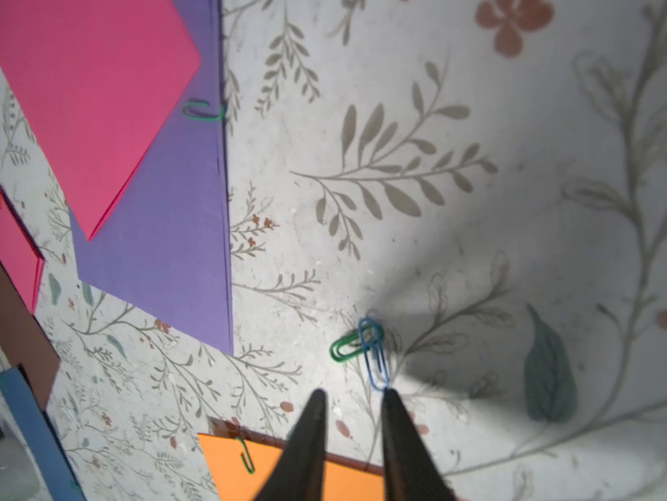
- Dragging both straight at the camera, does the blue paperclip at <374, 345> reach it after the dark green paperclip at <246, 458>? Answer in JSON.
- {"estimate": "no"}
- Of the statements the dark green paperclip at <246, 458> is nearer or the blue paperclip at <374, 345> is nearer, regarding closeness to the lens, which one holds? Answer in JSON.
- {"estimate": "the blue paperclip is nearer"}
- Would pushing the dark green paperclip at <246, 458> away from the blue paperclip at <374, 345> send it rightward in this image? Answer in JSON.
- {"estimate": "no"}
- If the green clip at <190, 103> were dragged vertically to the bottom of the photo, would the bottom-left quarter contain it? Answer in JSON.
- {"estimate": "yes"}
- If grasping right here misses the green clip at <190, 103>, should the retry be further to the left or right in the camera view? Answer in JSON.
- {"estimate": "left"}
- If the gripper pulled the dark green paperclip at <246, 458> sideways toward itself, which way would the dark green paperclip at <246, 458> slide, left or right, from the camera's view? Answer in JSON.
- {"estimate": "right"}
